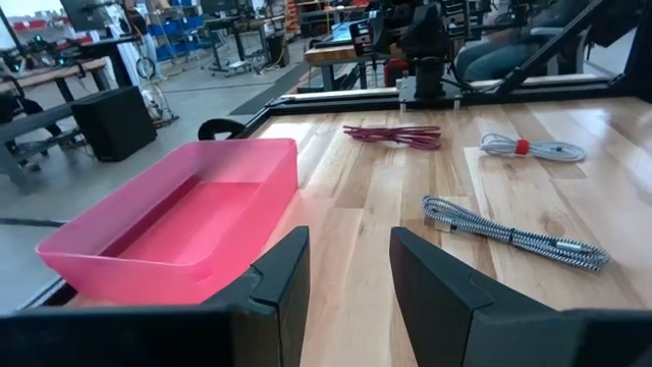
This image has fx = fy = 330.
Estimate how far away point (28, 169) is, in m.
3.139
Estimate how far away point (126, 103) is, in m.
3.061
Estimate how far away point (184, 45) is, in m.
4.597
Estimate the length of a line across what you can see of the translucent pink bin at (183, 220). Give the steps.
Physical span ≈ 27.7 cm
Edge pixels: (83, 297), (296, 151)
Span in the image = √((296 - 83)² + (297 - 151)²) = 258 px
